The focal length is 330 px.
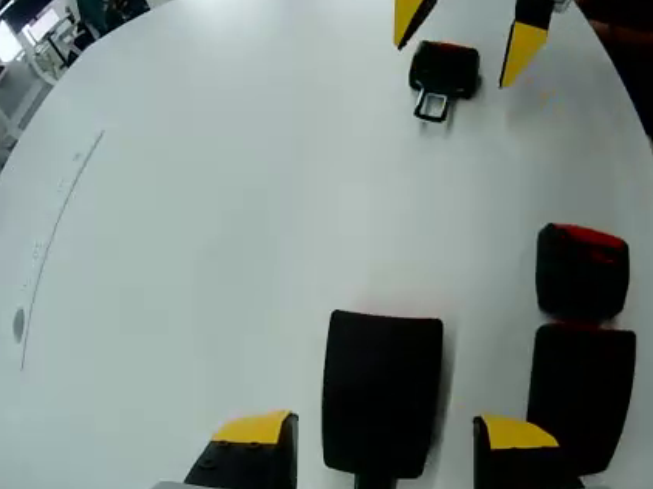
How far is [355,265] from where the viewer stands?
0.583ft

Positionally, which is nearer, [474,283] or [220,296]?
[474,283]

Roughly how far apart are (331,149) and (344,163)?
1.6 cm

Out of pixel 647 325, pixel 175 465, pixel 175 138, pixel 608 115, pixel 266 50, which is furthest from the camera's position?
pixel 266 50

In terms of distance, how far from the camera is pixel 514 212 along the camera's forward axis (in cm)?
16.8

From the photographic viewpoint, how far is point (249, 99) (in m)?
0.259

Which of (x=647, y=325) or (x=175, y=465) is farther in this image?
(x=175, y=465)

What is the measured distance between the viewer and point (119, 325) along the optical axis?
203 millimetres

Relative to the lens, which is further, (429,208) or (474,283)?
(429,208)

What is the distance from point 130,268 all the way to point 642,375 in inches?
13.81

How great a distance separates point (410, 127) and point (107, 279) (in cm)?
25.8

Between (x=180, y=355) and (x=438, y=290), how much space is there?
158 millimetres

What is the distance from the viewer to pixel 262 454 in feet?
0.246

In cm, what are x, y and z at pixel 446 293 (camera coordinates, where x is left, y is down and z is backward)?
(-6.2, 2.5, -16.0)

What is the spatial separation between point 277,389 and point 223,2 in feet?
1.795

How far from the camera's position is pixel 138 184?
0.832 ft

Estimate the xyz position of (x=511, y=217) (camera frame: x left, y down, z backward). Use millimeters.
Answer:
(-106, -17, -167)

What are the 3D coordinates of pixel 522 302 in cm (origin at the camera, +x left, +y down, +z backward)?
(-10.1, 3.0, -14.7)

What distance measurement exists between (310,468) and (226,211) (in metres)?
0.164

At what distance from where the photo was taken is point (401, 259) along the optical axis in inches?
6.80

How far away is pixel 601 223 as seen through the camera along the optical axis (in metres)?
0.151

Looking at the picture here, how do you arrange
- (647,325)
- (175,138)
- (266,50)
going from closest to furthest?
(647,325)
(175,138)
(266,50)

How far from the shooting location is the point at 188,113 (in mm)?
276
